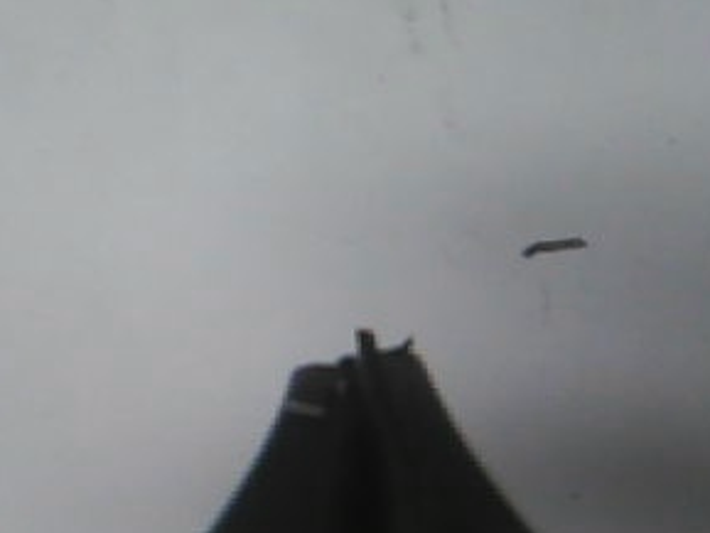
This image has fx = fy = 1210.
Would you say the surface at (60, 369) lies more than 21cm from where the camera is?
a: Yes
b: No
Answer:
a
Please tell me the depth of the surface at (610, 401) as seen from the camera.
a: 30.3cm
b: 43.6cm
c: 62.8cm
Answer:
a
the depth at the surface at (92, 11)?
a: 16.3cm
b: 30.1cm
Answer:
b
What's the distance to the surface at (590, 490) from the camera position?
a: 30.4cm
b: 15.7cm
c: 4.2cm
d: 8.2cm
Answer:
a
Please determine how far apart the surface at (141, 396) and the surface at (25, 187) are.
a: 6.0cm
b: 11.8cm
Answer:
a
Could you tell me how far apart the surface at (60, 369) and the surface at (590, 490) really are?
a: 5.9cm
b: 20.0cm
c: 13.3cm
d: 8.9cm
Answer:
c
how far away is the surface at (92, 11) from the surface at (355, 182)
a: 13.3cm
b: 22.3cm
c: 8.0cm
Answer:
c
